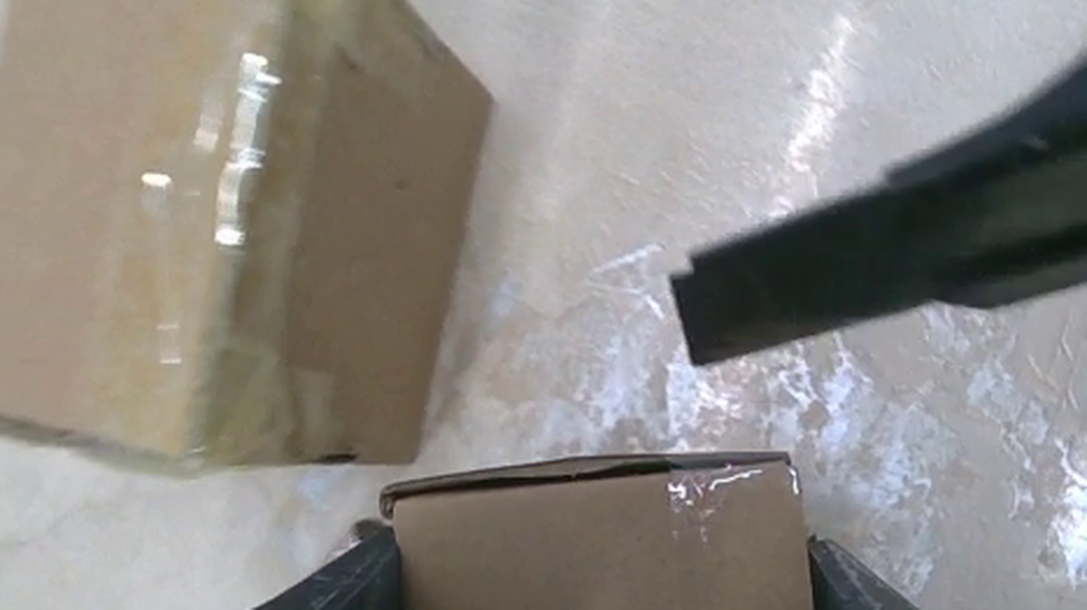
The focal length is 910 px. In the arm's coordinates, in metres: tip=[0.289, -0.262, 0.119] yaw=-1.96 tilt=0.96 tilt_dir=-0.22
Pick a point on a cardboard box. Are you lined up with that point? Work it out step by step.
Cardboard box: pixel (231, 145)
Where the gripper would land if lowered straight down: (611, 557)
Gap right in the picture ≈ -0.071 m
Gap up in the picture ≈ 0.073 m
Picture right, in the arm's axes = (cos(yaw), sin(yaw)) = (cos(-1.96), sin(-1.96)) = (-0.379, -0.925)
Picture up, in the arm's axes = (-sin(yaw), cos(yaw)) = (0.925, -0.379)
Move = gap right × picture right + gap up × picture up = -0.071 × (-0.379, -0.925) + 0.073 × (0.925, -0.379) = (0.094, 0.038) m
New position = tip + move = (0.289, -0.262) + (0.094, 0.038) = (0.383, -0.224) m
Length of the move = √(0.094² + 0.038²) = 0.101 m
Lined up (within 0.02 m)? 0.101 ≥ 0.02, so no
